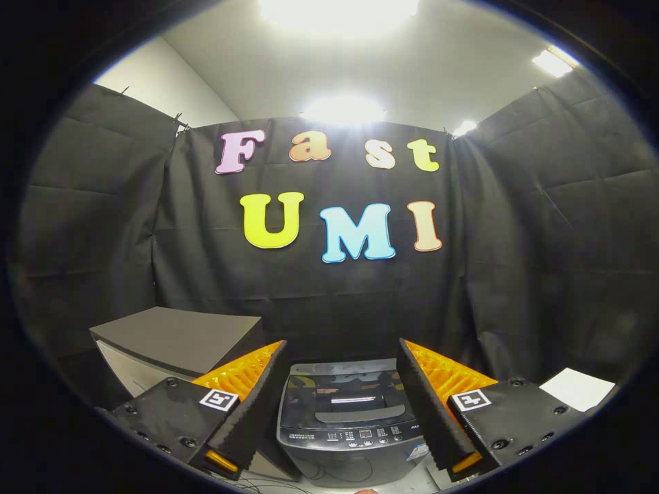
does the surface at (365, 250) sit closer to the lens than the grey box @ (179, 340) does Nope.
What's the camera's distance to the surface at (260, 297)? 1.038 meters.
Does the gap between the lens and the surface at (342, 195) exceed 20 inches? Yep.
